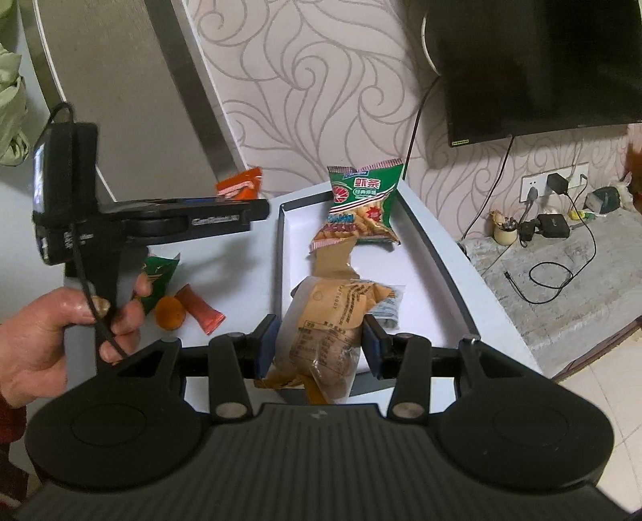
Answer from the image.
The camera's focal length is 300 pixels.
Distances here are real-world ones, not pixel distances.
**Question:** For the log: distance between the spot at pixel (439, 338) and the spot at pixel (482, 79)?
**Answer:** Around 21.1 inches.

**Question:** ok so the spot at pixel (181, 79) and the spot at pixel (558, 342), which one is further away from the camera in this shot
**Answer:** Farther: the spot at pixel (558, 342)

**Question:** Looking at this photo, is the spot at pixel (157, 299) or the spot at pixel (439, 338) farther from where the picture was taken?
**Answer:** The farther one is the spot at pixel (157, 299).

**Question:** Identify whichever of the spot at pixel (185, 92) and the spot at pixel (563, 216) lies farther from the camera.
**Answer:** I think the spot at pixel (563, 216).

